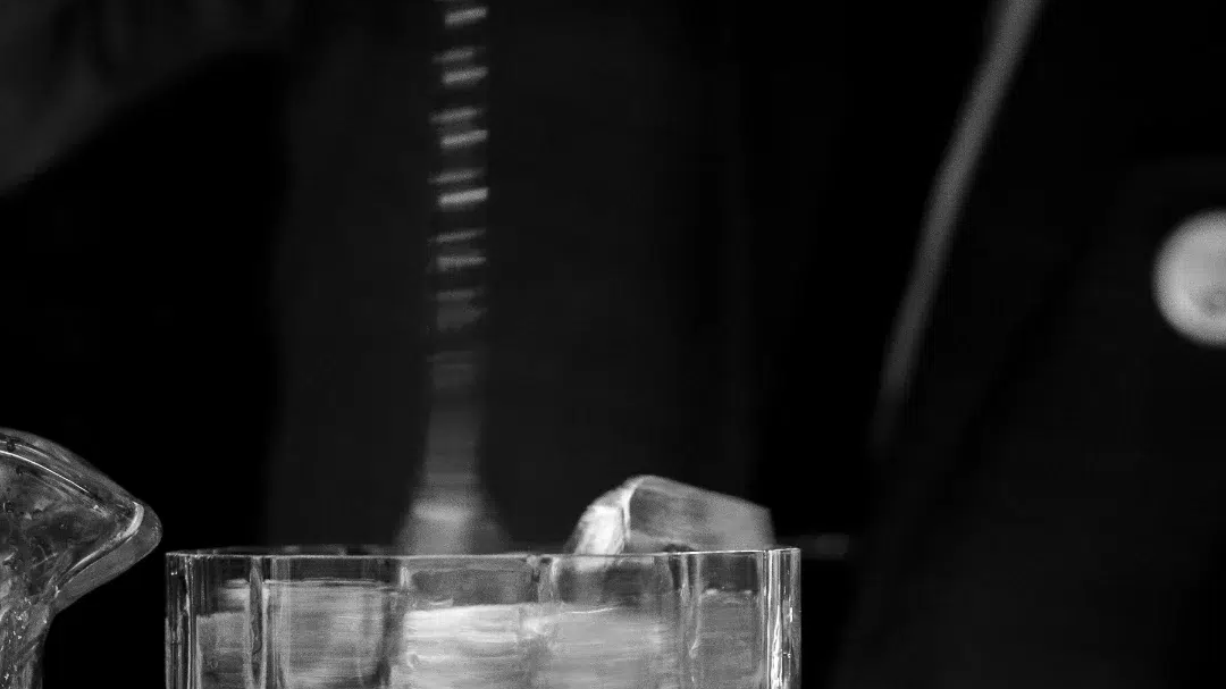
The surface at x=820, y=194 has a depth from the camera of 34.2 in.
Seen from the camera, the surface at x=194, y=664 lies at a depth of 24.7 in.
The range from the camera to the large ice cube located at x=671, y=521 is 28.5 in.
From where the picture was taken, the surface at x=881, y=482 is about 34.3 in away.
